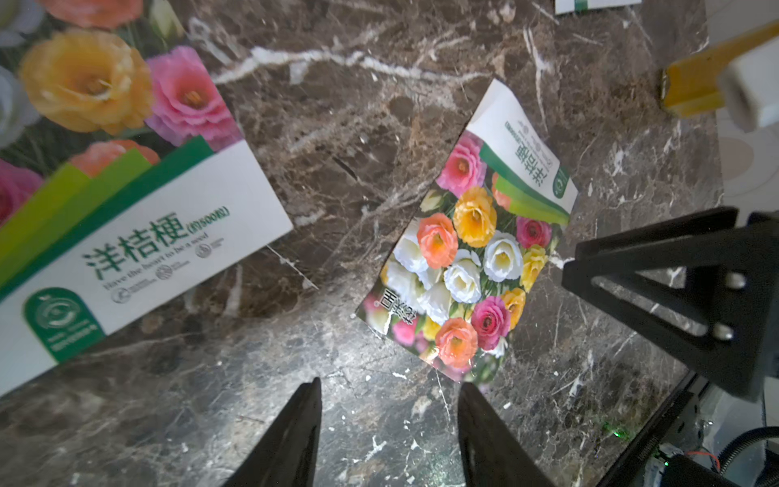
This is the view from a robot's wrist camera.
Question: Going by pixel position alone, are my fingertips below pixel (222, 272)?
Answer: yes

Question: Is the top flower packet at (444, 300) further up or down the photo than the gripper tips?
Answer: up

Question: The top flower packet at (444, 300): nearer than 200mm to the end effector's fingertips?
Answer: yes

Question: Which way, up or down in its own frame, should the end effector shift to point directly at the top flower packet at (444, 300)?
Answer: down

